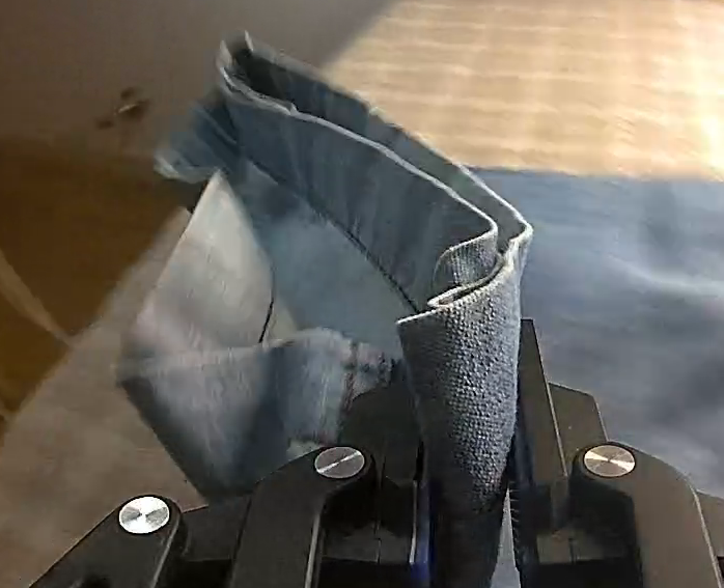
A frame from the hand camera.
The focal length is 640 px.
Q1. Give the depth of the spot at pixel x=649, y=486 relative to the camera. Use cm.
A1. 7.0 cm

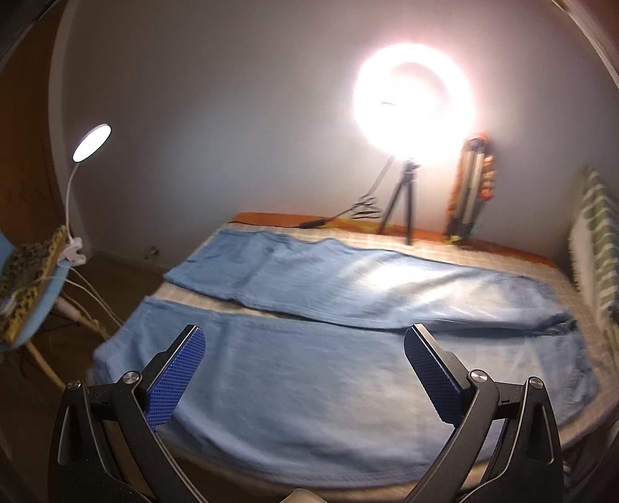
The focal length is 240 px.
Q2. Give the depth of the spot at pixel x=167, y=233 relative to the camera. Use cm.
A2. 77.0 cm

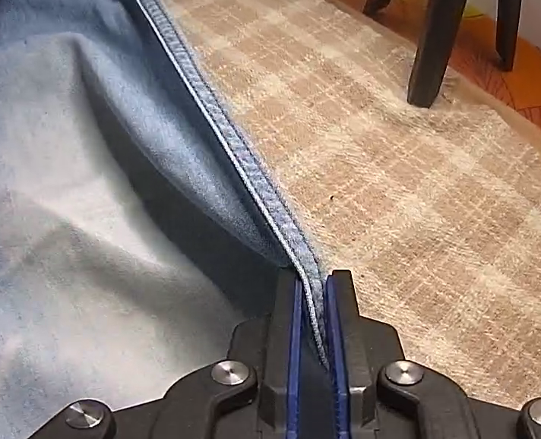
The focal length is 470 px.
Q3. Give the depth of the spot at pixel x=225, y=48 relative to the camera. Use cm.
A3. 25.0 cm

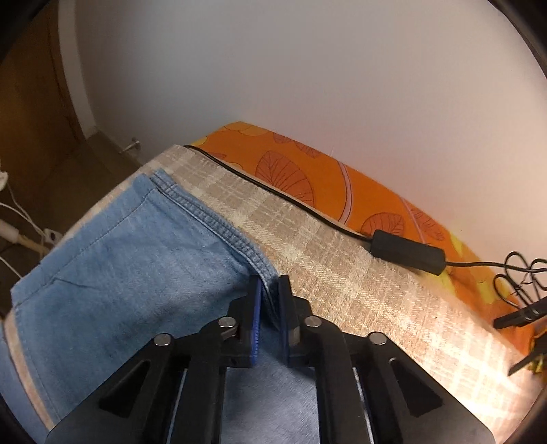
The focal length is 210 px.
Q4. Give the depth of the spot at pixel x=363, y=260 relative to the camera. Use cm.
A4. 12.5 cm

